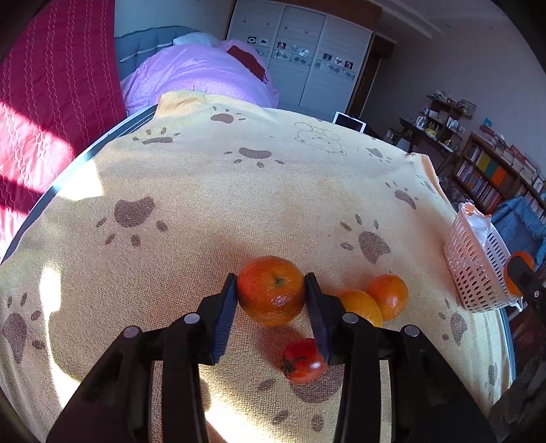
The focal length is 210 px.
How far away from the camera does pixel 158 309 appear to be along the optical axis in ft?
0.379

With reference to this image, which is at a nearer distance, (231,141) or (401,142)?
(231,141)

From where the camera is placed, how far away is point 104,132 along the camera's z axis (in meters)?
0.609

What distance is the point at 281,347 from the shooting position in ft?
0.393

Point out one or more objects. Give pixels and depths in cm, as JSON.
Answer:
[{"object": "big orange", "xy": [271, 290], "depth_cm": 9.9}, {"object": "cloth", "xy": [205, 204], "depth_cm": 18.6}]

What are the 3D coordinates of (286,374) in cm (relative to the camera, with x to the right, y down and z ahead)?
(0.9, 8.4, 9.7)

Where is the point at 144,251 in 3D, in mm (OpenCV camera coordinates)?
(-98, 20, 141)

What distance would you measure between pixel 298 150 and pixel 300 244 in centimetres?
18.1

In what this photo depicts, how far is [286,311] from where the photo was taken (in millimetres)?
100

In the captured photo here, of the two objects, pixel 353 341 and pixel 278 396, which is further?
pixel 278 396

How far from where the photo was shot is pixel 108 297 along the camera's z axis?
108 millimetres

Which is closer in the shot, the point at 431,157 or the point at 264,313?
the point at 264,313

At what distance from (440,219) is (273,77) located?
364.6 centimetres

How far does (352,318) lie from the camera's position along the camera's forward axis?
0.076 meters

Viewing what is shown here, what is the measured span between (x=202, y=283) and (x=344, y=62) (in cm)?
392.7

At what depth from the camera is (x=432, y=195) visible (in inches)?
13.48

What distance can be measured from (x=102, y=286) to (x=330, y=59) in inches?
153.99

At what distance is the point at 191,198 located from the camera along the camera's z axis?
0.187 m
